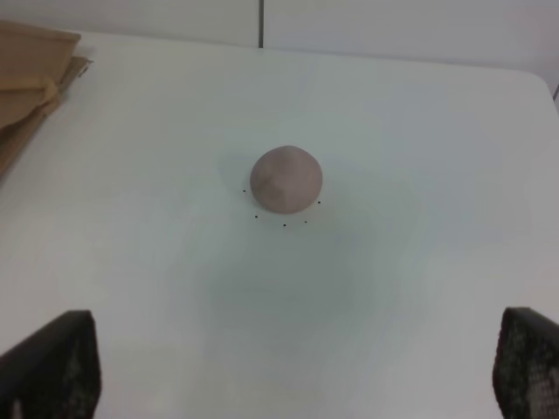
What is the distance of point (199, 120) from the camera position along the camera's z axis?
0.60 meters

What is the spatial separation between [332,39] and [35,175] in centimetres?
39.7

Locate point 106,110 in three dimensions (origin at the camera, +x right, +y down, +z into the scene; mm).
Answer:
(-201, -114, 613)

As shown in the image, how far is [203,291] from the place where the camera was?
0.45 meters

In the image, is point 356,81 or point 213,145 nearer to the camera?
point 213,145

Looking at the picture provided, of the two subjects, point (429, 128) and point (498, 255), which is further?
point (429, 128)

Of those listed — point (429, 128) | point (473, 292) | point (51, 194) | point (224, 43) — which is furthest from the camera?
point (224, 43)

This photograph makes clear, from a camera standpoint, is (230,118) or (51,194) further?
(230,118)

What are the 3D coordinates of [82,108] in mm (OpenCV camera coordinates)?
(-228, -116, 614)

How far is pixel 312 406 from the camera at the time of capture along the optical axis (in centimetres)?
38.8

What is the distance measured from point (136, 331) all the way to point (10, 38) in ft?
1.43

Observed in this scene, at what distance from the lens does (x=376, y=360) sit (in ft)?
1.35

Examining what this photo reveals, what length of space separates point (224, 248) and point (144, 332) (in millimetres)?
102

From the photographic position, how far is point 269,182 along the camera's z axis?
489 mm

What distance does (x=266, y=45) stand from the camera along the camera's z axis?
71.3 centimetres

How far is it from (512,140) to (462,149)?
0.06 m

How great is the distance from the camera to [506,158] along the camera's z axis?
1.877 feet

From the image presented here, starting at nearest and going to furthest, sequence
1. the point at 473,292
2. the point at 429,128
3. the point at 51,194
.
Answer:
1. the point at 473,292
2. the point at 51,194
3. the point at 429,128

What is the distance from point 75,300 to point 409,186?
0.33 metres

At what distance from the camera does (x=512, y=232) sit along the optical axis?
50.3 centimetres

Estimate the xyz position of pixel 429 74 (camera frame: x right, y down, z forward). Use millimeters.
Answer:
(187, -171, 676)

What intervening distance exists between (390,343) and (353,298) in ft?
0.16

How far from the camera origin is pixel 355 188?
1.762 feet
